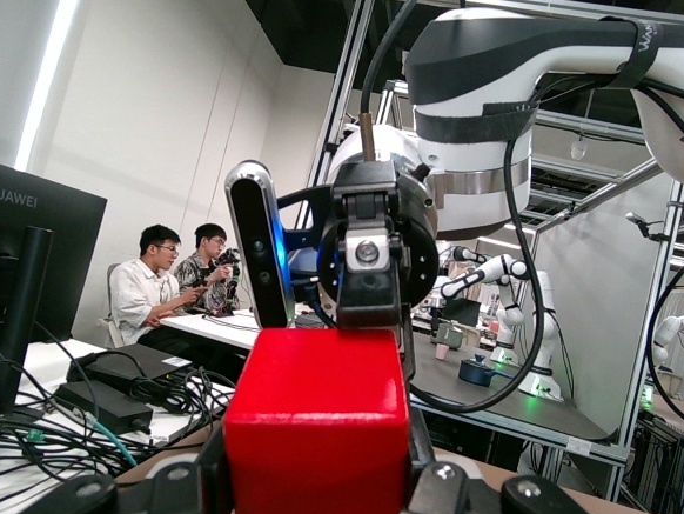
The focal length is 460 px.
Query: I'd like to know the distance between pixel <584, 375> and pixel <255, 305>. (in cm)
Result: 252.7 centimetres
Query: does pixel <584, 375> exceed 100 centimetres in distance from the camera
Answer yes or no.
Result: yes
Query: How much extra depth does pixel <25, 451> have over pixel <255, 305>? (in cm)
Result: 43.7 centimetres
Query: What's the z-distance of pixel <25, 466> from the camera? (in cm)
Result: 64.9 centimetres
